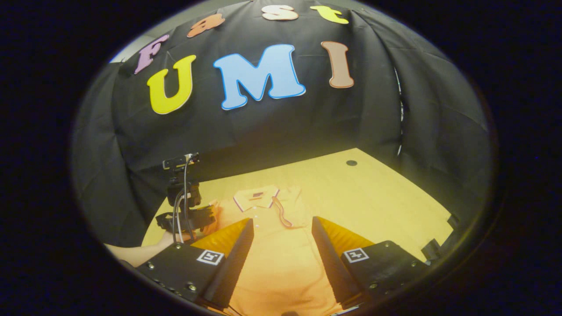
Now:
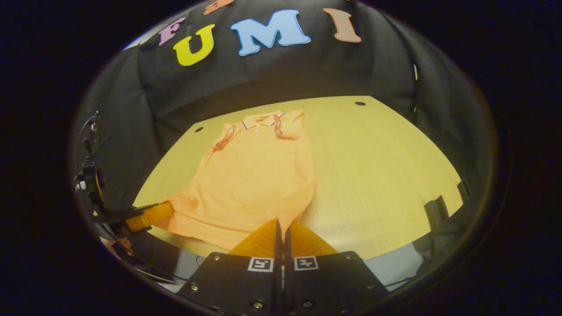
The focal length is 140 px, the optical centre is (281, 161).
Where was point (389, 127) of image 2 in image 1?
[389, 190]
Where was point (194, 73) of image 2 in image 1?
[170, 125]
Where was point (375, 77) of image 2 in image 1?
[363, 128]
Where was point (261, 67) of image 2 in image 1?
[248, 128]
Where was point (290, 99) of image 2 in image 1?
[279, 163]
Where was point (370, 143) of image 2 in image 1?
[378, 218]
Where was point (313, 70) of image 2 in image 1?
[303, 130]
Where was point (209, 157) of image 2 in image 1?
hidden
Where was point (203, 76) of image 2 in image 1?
[180, 132]
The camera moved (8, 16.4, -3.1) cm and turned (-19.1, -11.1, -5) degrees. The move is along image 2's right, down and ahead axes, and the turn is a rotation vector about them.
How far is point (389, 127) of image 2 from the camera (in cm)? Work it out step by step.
Same point in image 1: (389, 190)
Lens distortion: too large to triangulate
Depth by eye ≈ 35.6 cm
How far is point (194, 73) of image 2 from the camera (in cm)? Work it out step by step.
Same point in image 1: (170, 125)
Lens distortion: too large to triangulate
Depth by eye ≈ 51.9 cm
